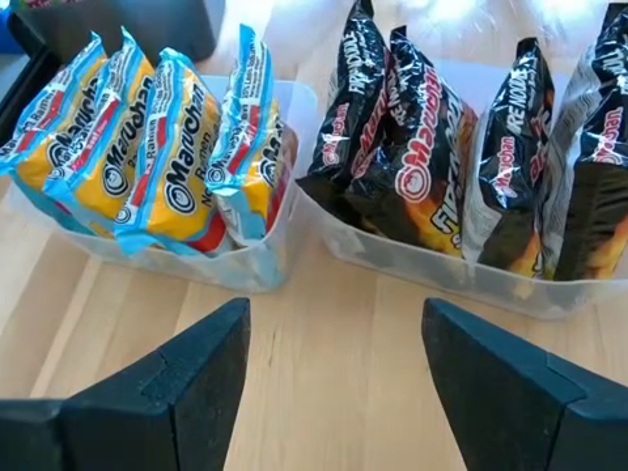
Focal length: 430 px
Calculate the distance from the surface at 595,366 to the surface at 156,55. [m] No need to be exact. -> 0.47 metres
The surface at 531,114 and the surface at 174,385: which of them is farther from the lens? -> the surface at 531,114
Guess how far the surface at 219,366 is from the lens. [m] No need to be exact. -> 0.08 metres
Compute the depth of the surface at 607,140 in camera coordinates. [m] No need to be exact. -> 0.19 metres
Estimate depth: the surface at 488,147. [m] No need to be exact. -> 0.23 metres
